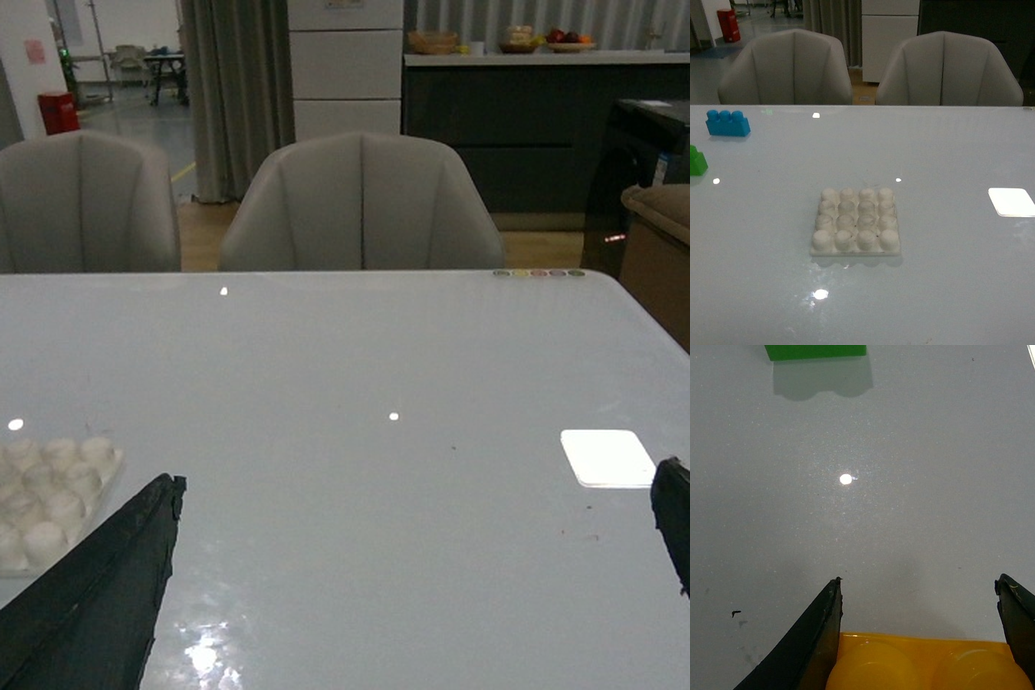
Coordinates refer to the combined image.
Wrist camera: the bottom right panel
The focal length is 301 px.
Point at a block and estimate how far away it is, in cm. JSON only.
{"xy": [926, 664], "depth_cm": 8.0}
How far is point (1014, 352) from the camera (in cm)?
20.9
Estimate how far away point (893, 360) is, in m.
0.20
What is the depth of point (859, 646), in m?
0.08
